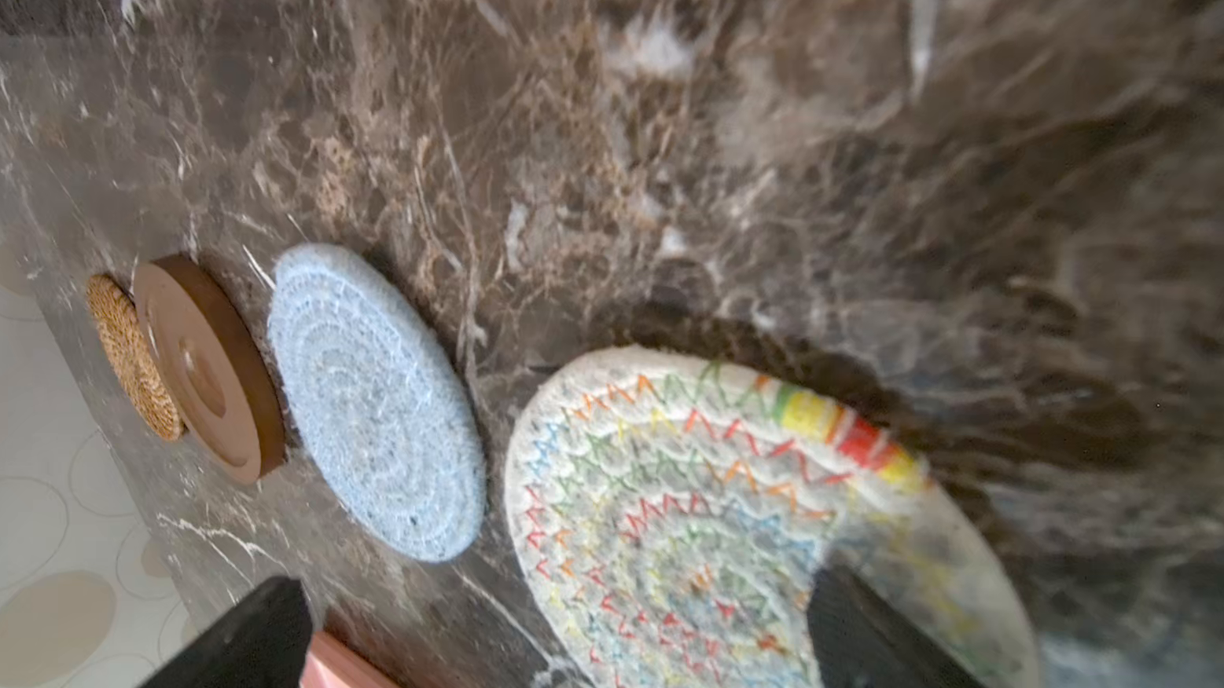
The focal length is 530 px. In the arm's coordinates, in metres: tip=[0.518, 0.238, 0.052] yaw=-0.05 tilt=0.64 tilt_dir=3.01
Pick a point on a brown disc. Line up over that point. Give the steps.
Brown disc: pixel (207, 358)
Spot straight below the gripper: (626, 509)
Gap right in the image ≈ -0.209 m
Gap up in the image ≈ -0.034 m (measured parallel to the ground, though from here the point appears above the landing spot)
Image right, in the arm's axes = (cos(yaw), sin(yaw)) = (cos(-0.05), sin(-0.05)) = (0.999, -0.050)
Image up, in the arm's axes = (-sin(yaw), cos(yaw)) = (0.050, 0.999)
Move = gap right × image right + gap up × image up = -0.209 × (0.999, -0.050) + (-0.034) × (0.050, 0.999) = (-0.210, -0.024) m
New position = tip + move = (0.518, 0.238) + (-0.210, -0.024) = (0.308, 0.214) m
Distance to move = √((-0.210)² + (-0.024)²) = 0.211 m
Lined up already (within 0.02 m)? 0.211 ≥ 0.02, so no
